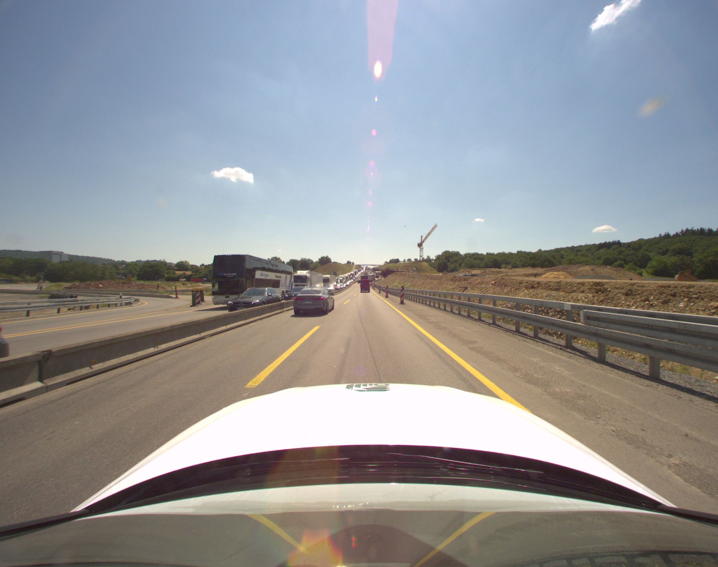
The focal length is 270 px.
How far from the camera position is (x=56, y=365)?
13.5 ft

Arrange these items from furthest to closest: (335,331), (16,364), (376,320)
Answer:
(376,320), (335,331), (16,364)

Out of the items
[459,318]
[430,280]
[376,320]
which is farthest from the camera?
[430,280]

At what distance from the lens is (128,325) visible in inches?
440

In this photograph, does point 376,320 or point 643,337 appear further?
point 376,320

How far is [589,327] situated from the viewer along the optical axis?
566 centimetres

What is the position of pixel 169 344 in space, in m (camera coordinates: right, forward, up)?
(-4.69, 6.47, -1.50)

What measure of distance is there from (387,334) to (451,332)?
2.10 meters

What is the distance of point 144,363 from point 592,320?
9271 mm

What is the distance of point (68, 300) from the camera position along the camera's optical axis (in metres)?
17.5

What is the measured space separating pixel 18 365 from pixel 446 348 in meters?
7.27

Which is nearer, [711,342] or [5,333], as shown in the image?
[711,342]

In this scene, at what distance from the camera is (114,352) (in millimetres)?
5102

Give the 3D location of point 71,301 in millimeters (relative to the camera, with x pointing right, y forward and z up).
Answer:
(-19322, 17754, -1262)

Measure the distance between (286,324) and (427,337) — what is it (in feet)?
19.3

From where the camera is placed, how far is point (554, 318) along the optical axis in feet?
23.8

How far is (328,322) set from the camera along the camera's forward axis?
11.1 metres

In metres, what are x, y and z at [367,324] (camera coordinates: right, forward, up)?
(0.13, 10.56, -1.65)

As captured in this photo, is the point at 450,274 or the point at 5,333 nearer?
the point at 5,333

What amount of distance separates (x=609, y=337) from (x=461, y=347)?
279cm

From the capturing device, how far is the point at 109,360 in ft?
16.4

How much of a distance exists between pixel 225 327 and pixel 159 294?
56701 mm

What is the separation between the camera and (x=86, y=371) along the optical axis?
446 centimetres
